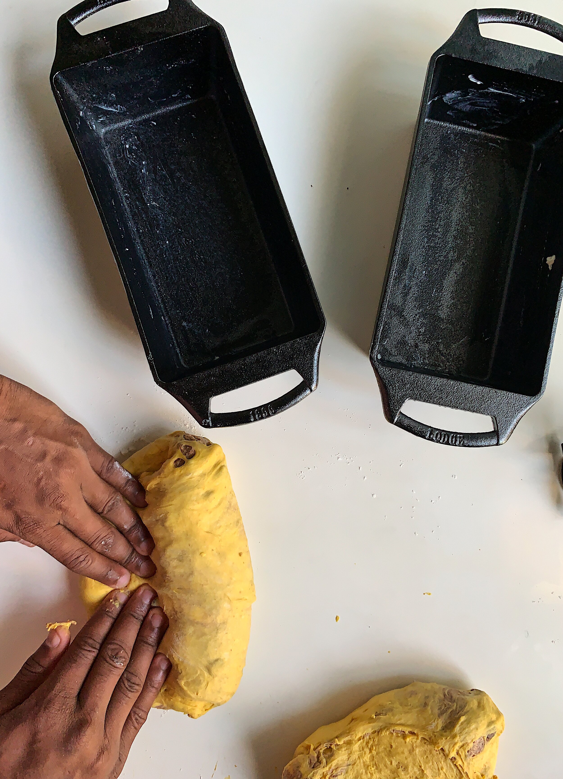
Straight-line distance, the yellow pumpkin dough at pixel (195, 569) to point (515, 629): 264 mm.
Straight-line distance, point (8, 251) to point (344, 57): 304 mm.
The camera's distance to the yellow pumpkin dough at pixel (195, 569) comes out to 467 mm.
